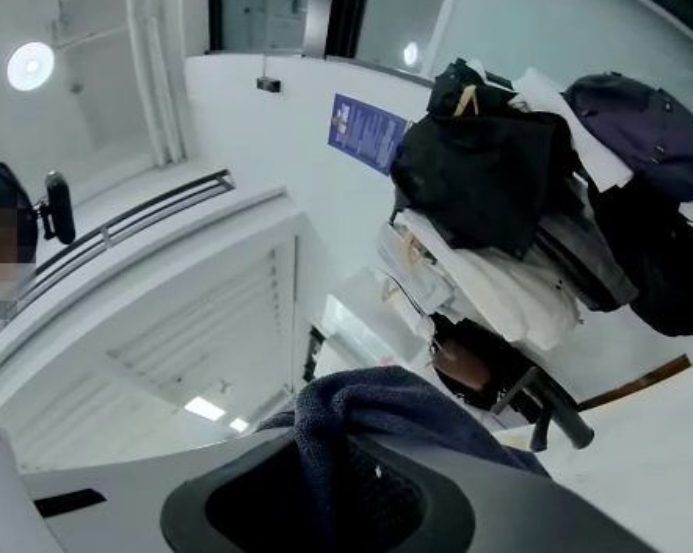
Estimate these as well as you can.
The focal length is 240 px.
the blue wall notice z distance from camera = 1.15 m.
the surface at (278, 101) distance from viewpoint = 1.43 m.
